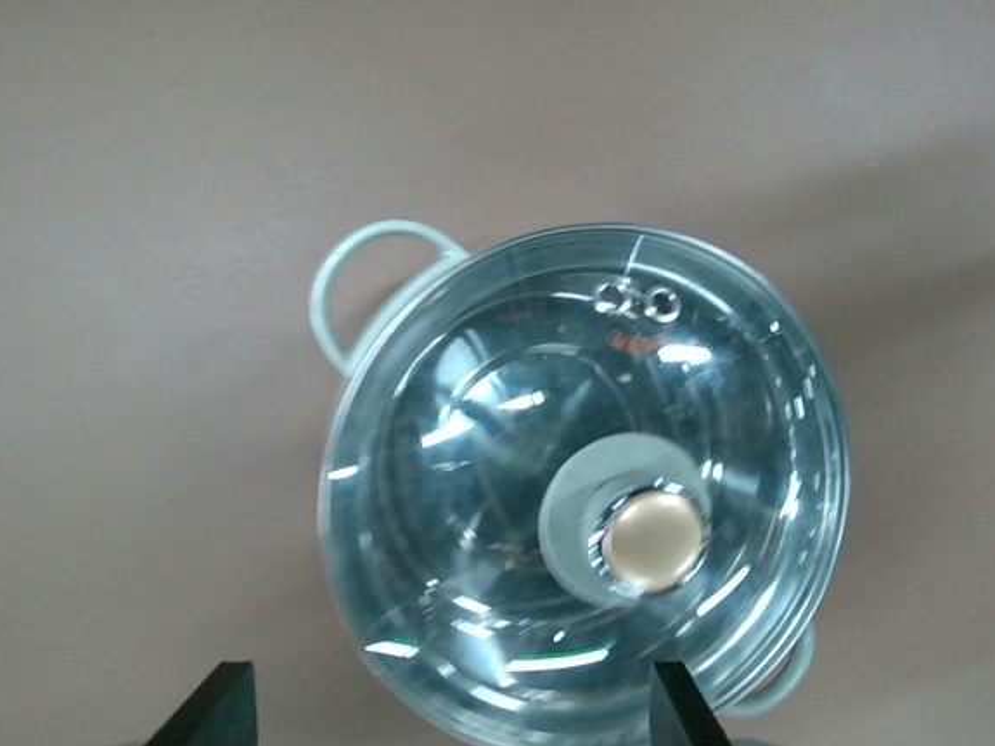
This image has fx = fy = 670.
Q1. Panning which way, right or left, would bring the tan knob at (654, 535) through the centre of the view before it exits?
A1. right

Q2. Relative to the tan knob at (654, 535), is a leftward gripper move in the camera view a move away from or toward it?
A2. away from

